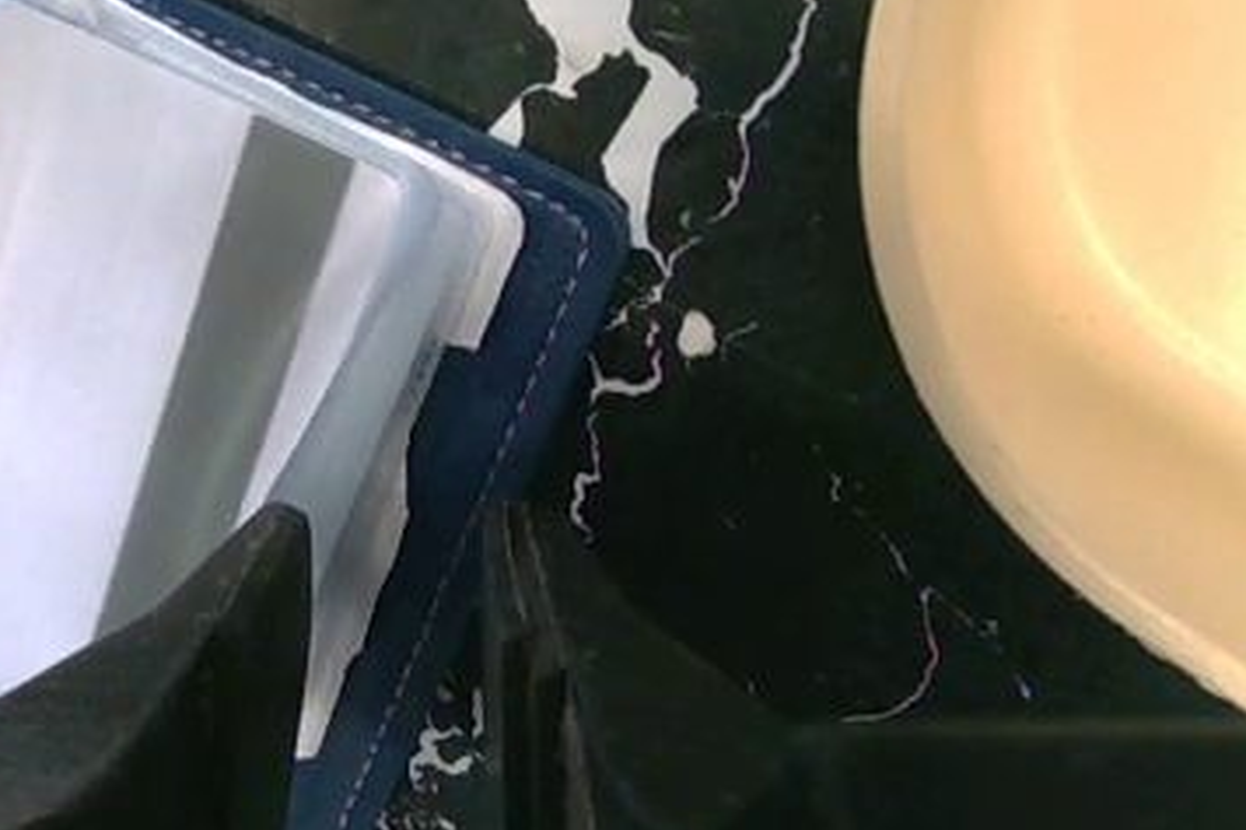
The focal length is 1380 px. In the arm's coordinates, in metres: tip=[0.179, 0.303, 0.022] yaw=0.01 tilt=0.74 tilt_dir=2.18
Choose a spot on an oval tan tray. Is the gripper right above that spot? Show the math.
Oval tan tray: at (1223, 96)
Spot straight below the gripper: (415, 512)
Error right in the image ≈ 0.074 m
Error up in the image ≈ 0.050 m
Image right, in the arm's axes = (cos(yaw), sin(yaw)) = (cos(0.01), sin(0.01)) = (1.000, 0.010)
Image up, in the arm's axes = (-sin(yaw), cos(yaw)) = (-0.010, 1.000)
Move = error right · image right + error up · image up = 0.074 · (1.000, 0.010) + 0.050 · (-0.010, 1.000) = (0.073, 0.051) m
Goal = tip + move = (0.179, 0.303) + (0.073, 0.051) = (0.252, 0.354) m
Distance to move = √(0.073² + 0.051²) = 0.089 m
Lined up (within 0.02 m)? 0.089 ≥ 0.02, so no
